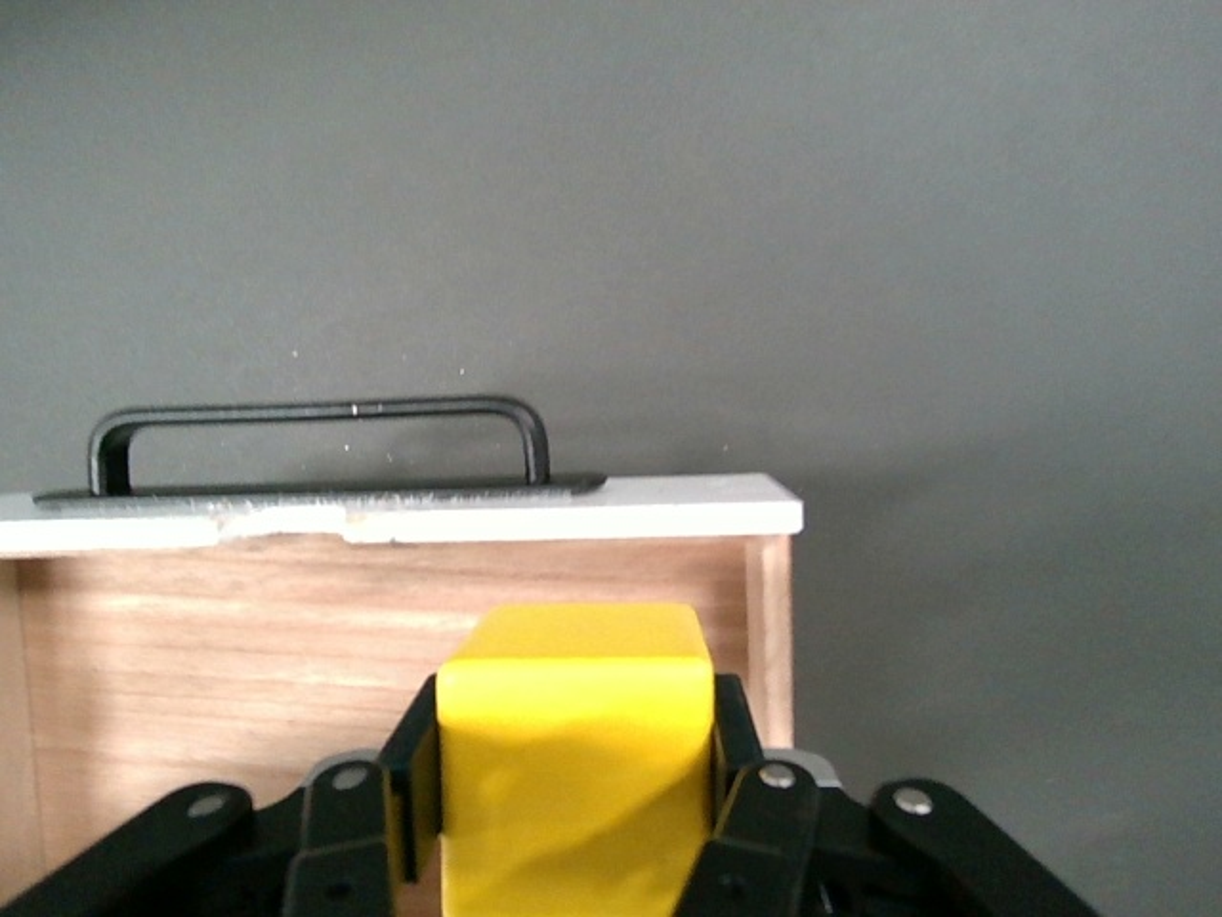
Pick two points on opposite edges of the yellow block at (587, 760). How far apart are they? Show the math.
Actual size ≈ 4.8 cm
Edges: (442, 760), (709, 760)
Apparent size = 709 − 442 = 267 px
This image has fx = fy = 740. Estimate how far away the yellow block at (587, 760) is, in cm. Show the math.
Distance = focal length × actual size ÷ apparent size = 740 × 4.8 ÷ 267 = 13.3 cm
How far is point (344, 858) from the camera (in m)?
0.092
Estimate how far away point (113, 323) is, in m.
0.410
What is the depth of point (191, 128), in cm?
39.6
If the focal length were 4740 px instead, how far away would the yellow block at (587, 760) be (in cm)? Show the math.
Distance = focal length × actual size ÷ apparent size = 4740 × 4.8 ÷ 267 = 85.2 cm
